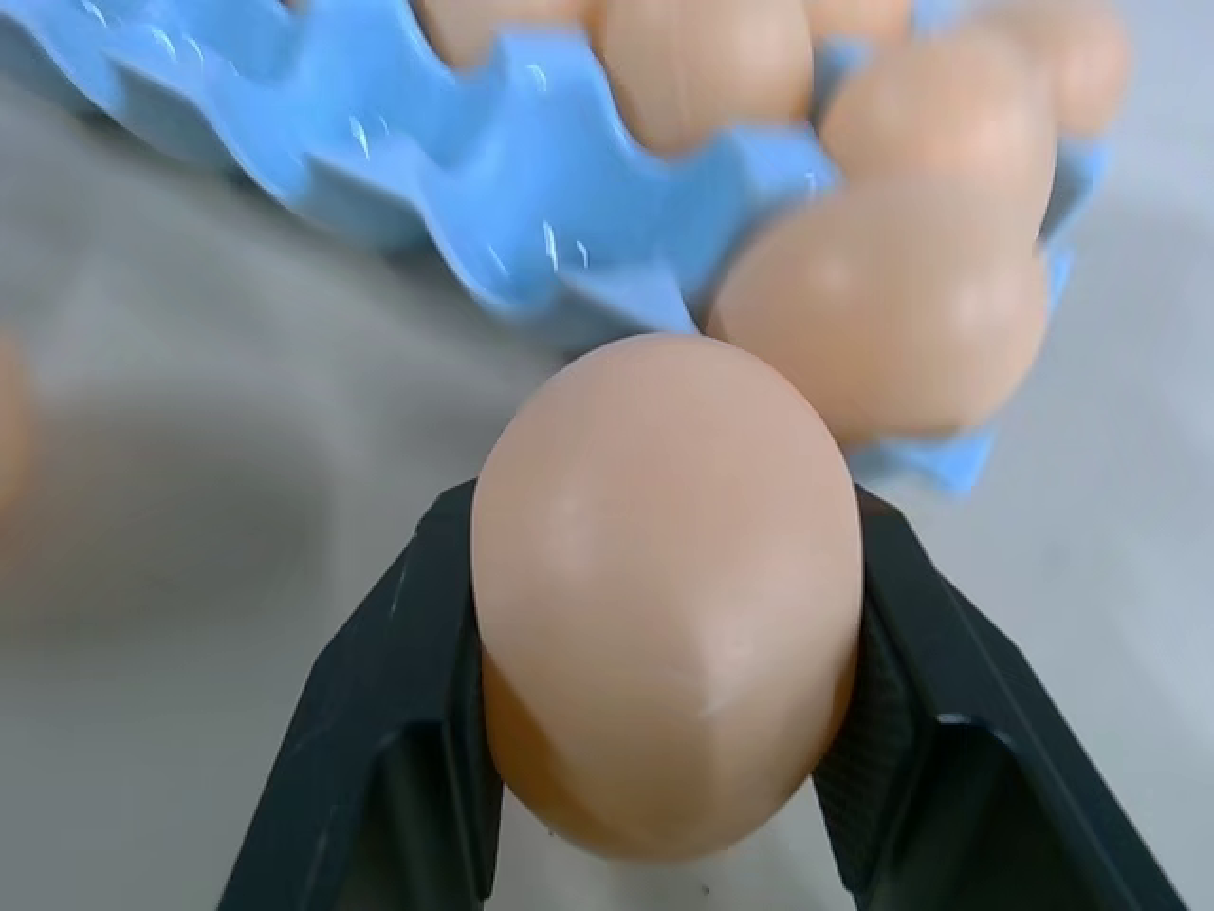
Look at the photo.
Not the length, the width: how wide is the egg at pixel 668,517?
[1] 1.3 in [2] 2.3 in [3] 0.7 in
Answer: 1
